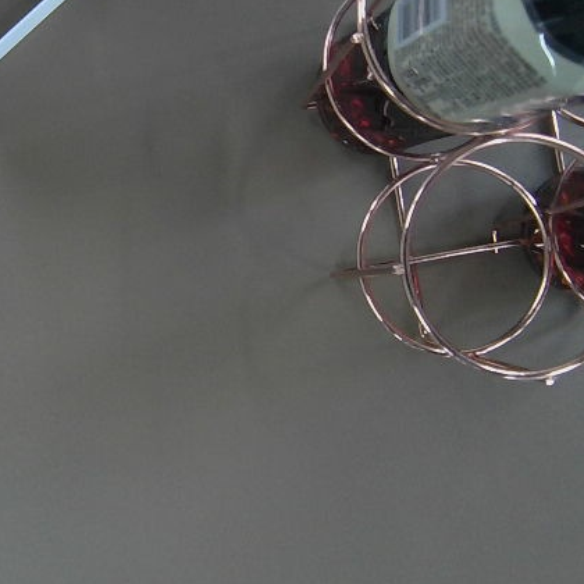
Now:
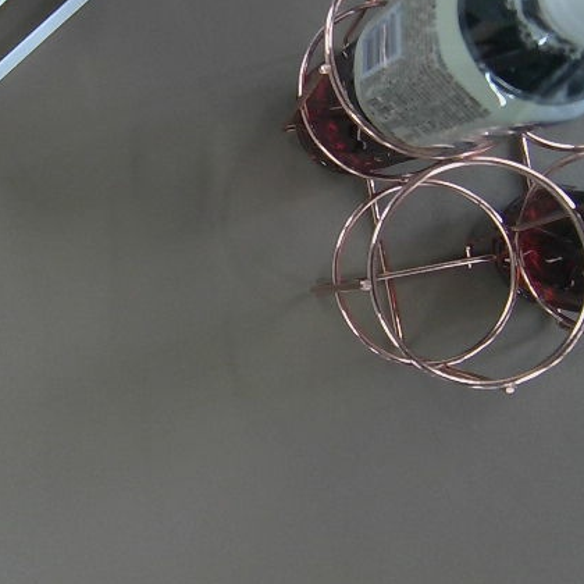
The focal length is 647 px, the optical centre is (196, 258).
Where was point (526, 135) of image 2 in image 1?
[561, 113]
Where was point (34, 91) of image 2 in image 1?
[42, 64]
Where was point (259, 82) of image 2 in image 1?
[279, 57]
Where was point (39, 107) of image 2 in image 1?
[48, 81]
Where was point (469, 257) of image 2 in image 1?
[496, 242]
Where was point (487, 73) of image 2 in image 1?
[544, 37]
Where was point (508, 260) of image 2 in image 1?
[540, 245]
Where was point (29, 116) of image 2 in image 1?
[37, 90]
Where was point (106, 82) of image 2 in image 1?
[118, 55]
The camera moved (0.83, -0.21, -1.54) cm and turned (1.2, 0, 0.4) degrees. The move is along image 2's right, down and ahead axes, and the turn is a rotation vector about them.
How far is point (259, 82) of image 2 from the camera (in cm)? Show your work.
Same point in image 1: (279, 57)
Lens distortion: small
With the camera's turn undone = (279, 57) rotated by (-1.2, 0, -0.4) degrees = (277, 71)
Shift in x = 277 − 259 = 18 px
Pixels from centre = 277 − 196 = 81 px
Depth = (focal length × move right − pixels from centre × move ahead) / shift = (647 × 0.83 − 81 × (-1.54)) / 18 = (537.01 − (-124.74)) / 18 = 661.75 / 18 = 36.8 cm
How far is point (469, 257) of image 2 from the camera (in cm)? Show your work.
Same point in image 1: (496, 242)
Lens distortion: small
With the camera's turn undone = (496, 242) rotated by (-1.2, 0, -0.4) degrees = (496, 253)
Shift in x = 496 − 469 = 27 px
Pixels from centre = 496 − 196 = 300 px
Depth = (focal length × move right − pixels from centre × move ahead) / shift = (647 × 0.83 − 300 × (-1.54)) / 27 = (537.01 − (-462)) / 27 = 999.01 / 27 = 37.0 cm
